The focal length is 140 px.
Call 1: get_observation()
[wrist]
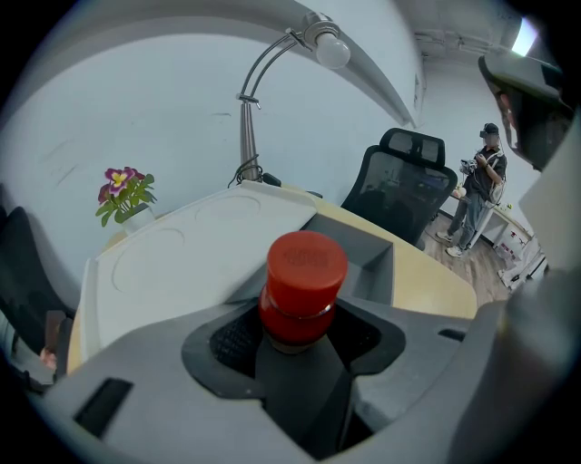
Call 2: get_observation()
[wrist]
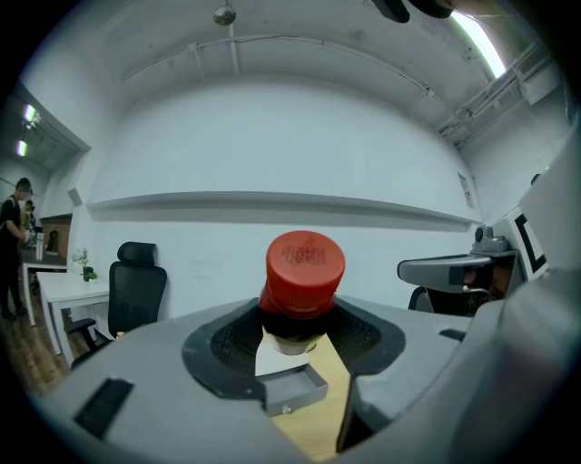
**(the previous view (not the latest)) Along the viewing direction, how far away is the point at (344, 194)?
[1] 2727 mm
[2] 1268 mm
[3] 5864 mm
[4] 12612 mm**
2

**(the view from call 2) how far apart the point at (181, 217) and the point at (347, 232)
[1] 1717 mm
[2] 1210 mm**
2

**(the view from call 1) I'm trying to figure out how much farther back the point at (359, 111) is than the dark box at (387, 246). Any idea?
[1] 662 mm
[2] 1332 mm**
1

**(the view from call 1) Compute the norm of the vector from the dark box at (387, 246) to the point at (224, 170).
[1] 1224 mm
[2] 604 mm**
2

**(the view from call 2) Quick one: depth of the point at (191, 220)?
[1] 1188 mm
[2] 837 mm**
2

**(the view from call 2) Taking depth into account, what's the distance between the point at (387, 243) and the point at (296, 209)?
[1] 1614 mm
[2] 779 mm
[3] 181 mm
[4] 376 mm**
2

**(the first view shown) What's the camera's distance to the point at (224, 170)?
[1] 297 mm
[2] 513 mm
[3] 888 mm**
2

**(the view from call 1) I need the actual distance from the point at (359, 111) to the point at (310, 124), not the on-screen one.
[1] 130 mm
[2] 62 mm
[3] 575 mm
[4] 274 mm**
3

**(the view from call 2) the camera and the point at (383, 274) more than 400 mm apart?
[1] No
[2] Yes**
2

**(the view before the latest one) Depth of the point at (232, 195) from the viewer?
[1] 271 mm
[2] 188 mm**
2

